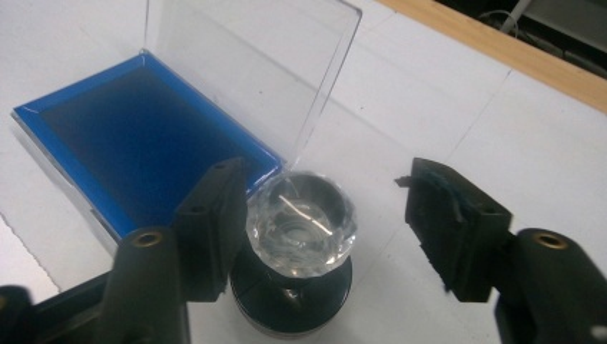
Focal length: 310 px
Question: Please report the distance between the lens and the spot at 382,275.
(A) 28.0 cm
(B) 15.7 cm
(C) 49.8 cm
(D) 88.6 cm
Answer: (B)

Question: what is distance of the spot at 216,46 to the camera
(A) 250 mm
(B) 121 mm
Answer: (A)

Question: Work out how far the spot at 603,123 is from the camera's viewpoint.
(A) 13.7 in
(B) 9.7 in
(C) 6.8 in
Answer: (B)

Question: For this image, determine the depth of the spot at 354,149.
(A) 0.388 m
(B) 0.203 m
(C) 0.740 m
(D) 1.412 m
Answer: (B)

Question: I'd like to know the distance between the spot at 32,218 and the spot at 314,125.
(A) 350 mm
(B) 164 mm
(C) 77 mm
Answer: (B)

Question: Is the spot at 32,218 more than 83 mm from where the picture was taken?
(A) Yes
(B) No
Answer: (A)

